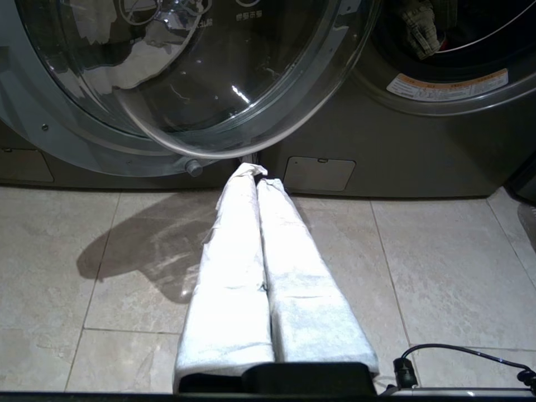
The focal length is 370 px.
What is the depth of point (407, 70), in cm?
73.5
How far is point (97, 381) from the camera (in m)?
0.688
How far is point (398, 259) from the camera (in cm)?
87.4
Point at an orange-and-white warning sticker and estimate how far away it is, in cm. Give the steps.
Location: (411, 88)
Endpoints: (387, 89), (507, 83)
Apparent size = √((507 - 387)² + (89 - 83)²) = 120 px
Actual size ≈ 24.1 cm
Distance from the camera = focal length · actual size / apparent size = 370 · 24.1 / 120 = 74.3 cm
